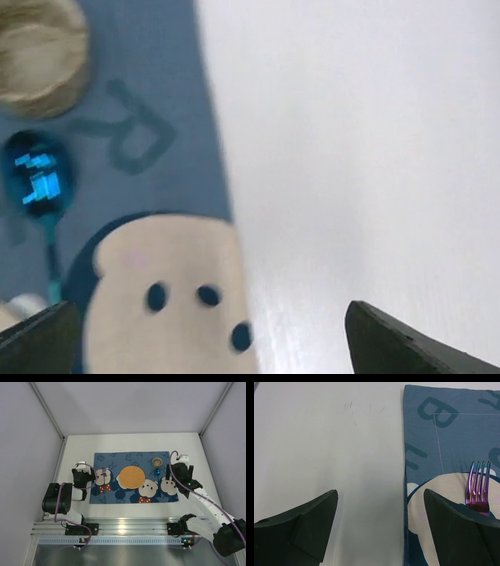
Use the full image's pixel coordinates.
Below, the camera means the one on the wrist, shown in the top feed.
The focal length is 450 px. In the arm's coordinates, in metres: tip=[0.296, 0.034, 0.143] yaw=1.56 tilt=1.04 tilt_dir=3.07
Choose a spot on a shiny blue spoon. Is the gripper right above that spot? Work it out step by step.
Shiny blue spoon: at (36, 184)
Spot straight below the gripper: (193, 317)
Error right in the image ≈ -0.090 m
Error up in the image ≈ 0.073 m
Image right, in the arm's axes = (cos(yaw), sin(yaw)) = (cos(1.56), sin(1.56)) = (0.011, 1.000)
Image up, in the arm's axes = (-sin(yaw), cos(yaw)) = (-1.000, 0.011)
Move = error right · image right + error up · image up = -0.090 · (0.011, 1.000) + 0.073 · (-1.000, 0.011) = (-0.074, -0.089) m
New position = tip + move = (0.296, 0.034) + (-0.074, -0.089) = (0.222, -0.055) m
Distance to move = √((-0.074)² + (-0.089)²) = 0.116 m
Lined up (within 0.02 m)? 0.116 ≥ 0.02, so no
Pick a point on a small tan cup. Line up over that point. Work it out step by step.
Small tan cup: at (18, 46)
Spot straight below the gripper: (193, 317)
Error right in the image ≈ -0.110 m
Error up in the image ≈ 0.164 m
Image right, in the arm's axes = (cos(yaw), sin(yaw)) = (cos(1.56), sin(1.56)) = (0.011, 1.000)
Image up, in the arm's axes = (-sin(yaw), cos(yaw)) = (-1.000, 0.011)
Move = error right · image right + error up · image up = -0.110 · (0.011, 1.000) + 0.164 · (-1.000, 0.011) = (-0.165, -0.108) m
New position = tip + move = (0.296, 0.034) + (-0.165, -0.108) = (0.131, -0.074) m
Distance to move = √((-0.165)² + (-0.108)²) = 0.197 m
Lined up to begin with (within 0.02 m)? 0.197 ≥ 0.02, so no
